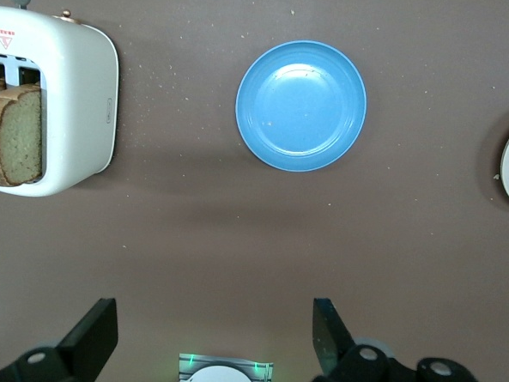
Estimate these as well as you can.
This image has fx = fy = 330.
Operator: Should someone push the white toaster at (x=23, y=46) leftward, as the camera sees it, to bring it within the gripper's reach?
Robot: no
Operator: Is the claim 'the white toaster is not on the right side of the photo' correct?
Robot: yes
